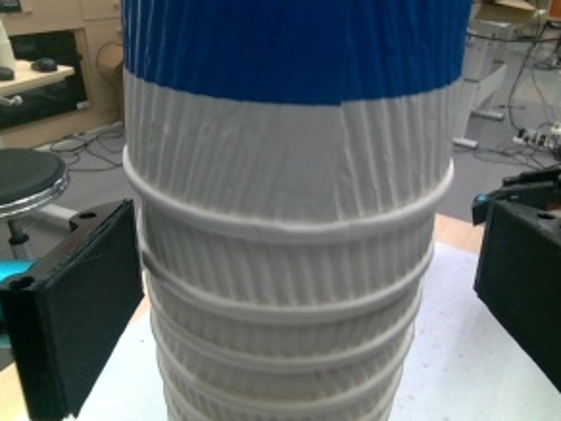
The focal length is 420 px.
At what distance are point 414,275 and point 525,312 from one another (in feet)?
0.075

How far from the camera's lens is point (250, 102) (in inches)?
2.62

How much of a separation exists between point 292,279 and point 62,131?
2.941m

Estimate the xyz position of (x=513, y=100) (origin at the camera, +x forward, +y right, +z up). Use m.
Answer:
(3.338, 1.848, 0.867)

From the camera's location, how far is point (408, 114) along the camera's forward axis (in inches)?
2.83

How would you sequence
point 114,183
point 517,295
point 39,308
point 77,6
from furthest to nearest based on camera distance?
point 77,6 > point 114,183 > point 517,295 > point 39,308

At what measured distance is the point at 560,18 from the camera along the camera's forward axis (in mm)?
4069

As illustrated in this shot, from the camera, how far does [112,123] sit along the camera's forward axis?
2.872 meters

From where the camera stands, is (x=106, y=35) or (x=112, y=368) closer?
(x=112, y=368)

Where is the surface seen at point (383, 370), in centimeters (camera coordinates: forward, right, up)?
(10.3, 2.6, -4.0)

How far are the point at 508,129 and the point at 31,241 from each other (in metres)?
2.985

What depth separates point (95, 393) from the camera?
368mm

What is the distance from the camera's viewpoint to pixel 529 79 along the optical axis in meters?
3.712

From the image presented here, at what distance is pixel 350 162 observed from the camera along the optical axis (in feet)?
0.233

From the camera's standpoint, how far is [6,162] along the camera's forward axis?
3.460 ft

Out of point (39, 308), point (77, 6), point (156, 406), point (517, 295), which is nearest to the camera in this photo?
point (39, 308)

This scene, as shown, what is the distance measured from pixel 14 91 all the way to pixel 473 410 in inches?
58.09

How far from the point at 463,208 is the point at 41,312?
2120 millimetres

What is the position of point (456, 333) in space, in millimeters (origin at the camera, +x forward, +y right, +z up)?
(447, 188, -132)

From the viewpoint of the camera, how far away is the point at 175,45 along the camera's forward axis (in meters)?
0.064

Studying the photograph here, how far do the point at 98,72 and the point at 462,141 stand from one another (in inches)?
92.21

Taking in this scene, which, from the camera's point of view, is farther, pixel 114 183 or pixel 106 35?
pixel 106 35

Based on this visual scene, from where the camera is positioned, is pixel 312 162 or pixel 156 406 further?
pixel 156 406
